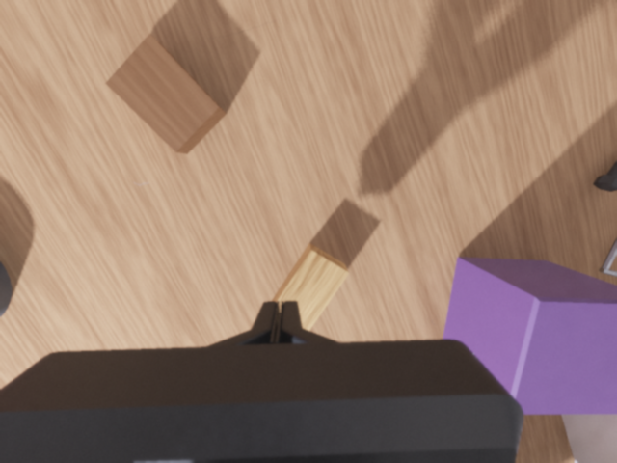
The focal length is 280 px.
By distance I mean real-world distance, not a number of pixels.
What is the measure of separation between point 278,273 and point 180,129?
3.30 inches

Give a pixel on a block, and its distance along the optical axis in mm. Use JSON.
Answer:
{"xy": [312, 284], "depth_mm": 140}

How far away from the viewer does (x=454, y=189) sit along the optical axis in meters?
0.149

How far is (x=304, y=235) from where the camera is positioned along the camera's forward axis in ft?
0.489

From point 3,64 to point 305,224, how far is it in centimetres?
15.4

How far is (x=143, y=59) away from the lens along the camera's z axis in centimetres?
11.5

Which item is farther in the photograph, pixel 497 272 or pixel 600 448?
pixel 600 448

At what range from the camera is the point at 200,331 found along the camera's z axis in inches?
6.19

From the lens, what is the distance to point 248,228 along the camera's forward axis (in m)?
0.146

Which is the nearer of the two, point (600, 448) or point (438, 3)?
point (438, 3)

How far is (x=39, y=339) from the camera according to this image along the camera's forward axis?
0.153 m

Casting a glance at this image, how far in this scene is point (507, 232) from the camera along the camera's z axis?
156mm

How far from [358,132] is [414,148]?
0.099ft

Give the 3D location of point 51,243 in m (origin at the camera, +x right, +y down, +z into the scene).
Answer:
(-0.131, 0.006, 0.142)

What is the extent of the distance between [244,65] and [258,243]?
0.283 ft

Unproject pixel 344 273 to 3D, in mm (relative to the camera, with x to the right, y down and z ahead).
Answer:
(18, 21, 140)

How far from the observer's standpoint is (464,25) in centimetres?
13.2
